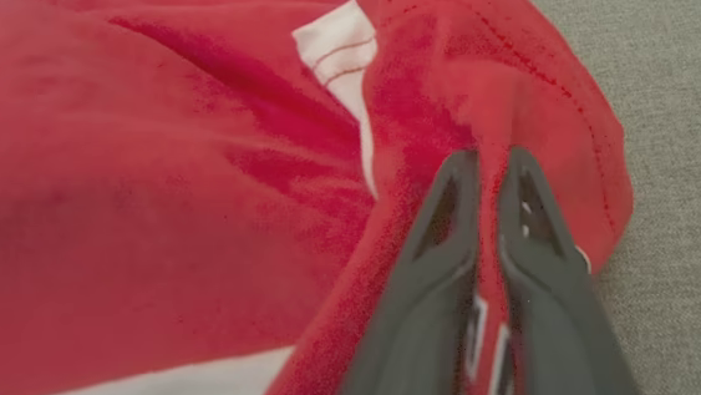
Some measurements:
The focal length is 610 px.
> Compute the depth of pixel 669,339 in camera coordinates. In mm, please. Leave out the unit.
139
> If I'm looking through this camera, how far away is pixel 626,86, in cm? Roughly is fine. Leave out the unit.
20
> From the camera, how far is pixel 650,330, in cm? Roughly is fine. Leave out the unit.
14
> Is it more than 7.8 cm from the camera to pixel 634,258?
yes
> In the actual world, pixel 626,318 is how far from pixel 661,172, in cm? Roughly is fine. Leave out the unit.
5
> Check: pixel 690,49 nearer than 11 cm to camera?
no
